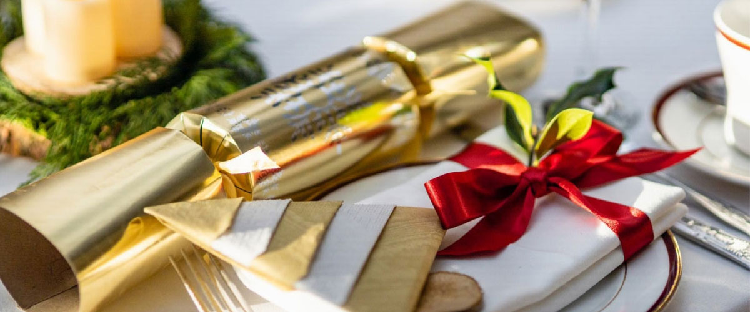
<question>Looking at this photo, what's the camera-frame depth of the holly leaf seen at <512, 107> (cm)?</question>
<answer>I'd estimate 57.7 cm.</answer>
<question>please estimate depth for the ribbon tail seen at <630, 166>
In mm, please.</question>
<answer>548 mm from the camera.</answer>
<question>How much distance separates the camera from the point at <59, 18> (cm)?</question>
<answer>The point at <59, 18> sits about 57.8 cm away.</answer>
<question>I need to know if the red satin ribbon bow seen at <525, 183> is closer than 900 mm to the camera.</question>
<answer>yes</answer>
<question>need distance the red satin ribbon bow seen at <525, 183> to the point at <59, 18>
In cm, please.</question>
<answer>I get 26.5 cm.</answer>
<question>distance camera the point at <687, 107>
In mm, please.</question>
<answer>The point at <687, 107> sits about 645 mm away.</answer>
